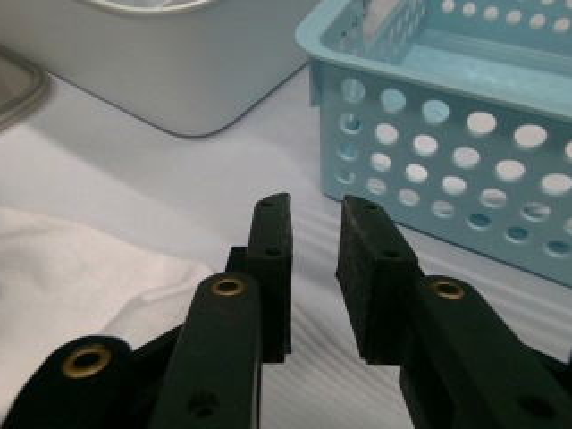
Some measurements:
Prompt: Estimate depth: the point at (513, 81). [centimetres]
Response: I'd say 25.6 cm.

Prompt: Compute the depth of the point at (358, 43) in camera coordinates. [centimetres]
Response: Somewhere near 18.3 cm.

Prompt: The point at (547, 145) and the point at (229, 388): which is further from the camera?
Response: It's the point at (547, 145).

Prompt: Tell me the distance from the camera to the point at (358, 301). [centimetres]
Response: 8.4 cm.

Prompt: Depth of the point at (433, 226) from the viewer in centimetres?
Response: Somewhere near 17.4 cm.

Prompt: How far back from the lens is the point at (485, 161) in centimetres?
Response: It's 13.7 cm away.

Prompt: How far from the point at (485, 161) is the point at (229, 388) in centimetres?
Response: 12.4 cm or so.

